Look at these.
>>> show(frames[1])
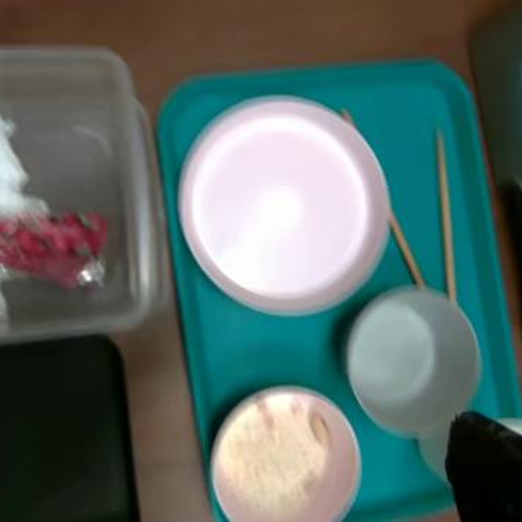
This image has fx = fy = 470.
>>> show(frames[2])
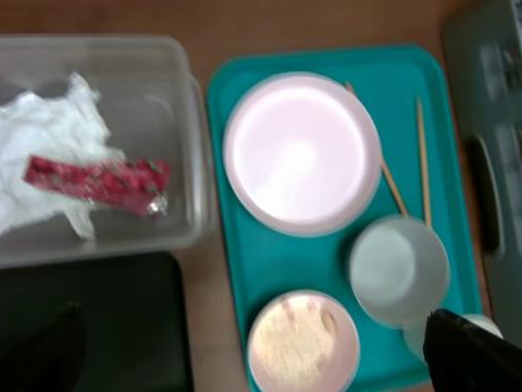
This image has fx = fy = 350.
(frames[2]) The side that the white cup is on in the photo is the right.
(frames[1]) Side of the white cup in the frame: right.
